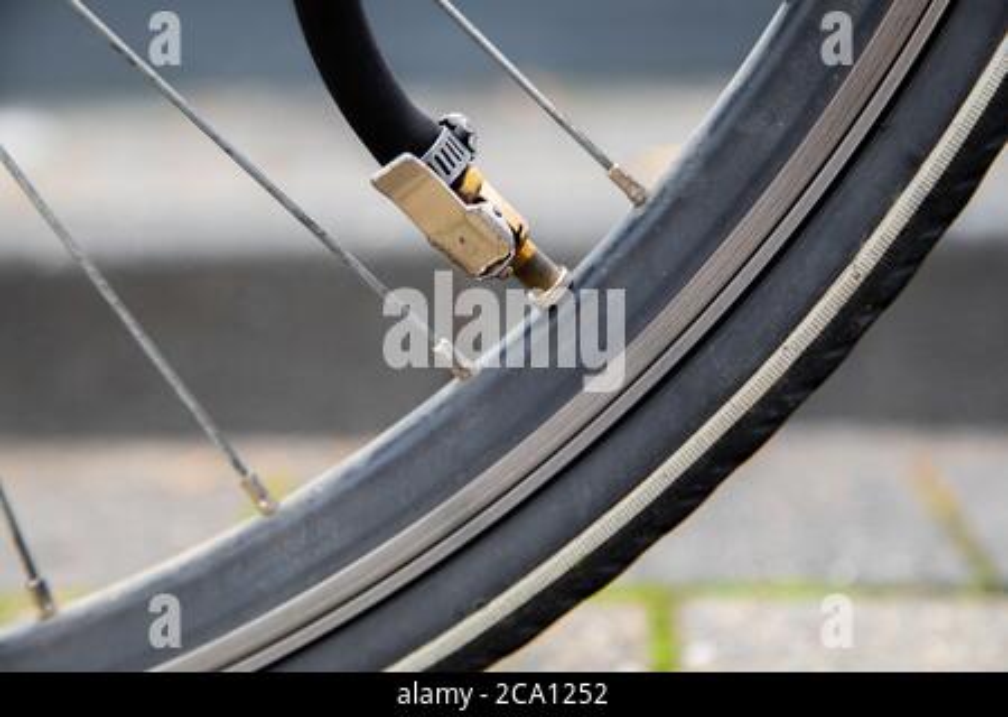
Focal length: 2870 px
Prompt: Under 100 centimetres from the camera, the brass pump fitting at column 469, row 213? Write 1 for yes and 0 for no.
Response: 1

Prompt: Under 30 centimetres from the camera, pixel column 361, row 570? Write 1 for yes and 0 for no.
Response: 0

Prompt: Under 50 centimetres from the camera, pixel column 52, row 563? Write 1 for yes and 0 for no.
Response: 0

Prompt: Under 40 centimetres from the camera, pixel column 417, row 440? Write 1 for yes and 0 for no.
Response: 0

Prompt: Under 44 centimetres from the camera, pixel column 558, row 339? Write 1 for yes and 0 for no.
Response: 0

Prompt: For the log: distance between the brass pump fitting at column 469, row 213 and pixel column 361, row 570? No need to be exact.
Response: around 0.08 metres

